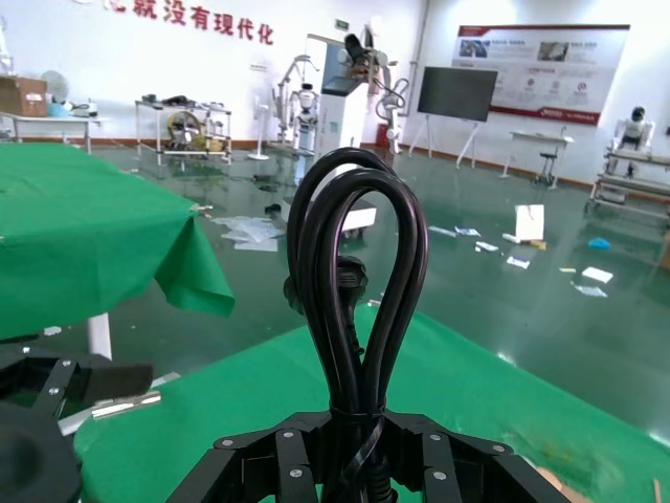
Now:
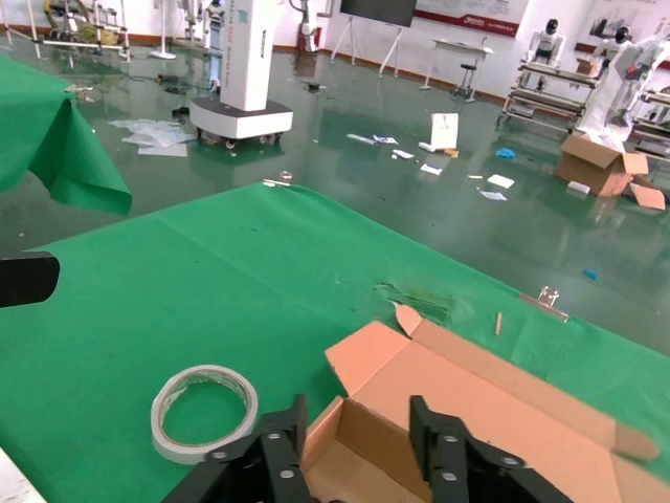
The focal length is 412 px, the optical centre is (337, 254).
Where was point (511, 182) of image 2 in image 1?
[609, 276]
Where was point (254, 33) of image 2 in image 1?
[344, 140]
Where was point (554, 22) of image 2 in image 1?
[640, 110]
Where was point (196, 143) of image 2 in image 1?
[285, 237]
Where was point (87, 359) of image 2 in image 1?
out of view
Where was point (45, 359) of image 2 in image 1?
out of view
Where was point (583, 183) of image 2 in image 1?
out of view
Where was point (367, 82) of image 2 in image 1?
[445, 173]
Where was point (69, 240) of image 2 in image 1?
[199, 371]
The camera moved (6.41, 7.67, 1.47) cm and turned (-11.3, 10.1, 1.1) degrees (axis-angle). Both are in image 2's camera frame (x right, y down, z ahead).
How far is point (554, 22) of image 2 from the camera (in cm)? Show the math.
Same point in image 1: (640, 110)
Lens distortion: small
Without the rotation = (640, 110) rotated by (11.3, -10.1, -1.1) degrees = (557, 27)
Shift in y = 27 - 22 = 5 px, too small to triangulate
Depth ≈ 576.7 cm
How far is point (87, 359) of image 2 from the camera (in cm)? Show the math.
Same point in image 1: out of view, so can't triangulate
Depth ≈ 39.2 cm
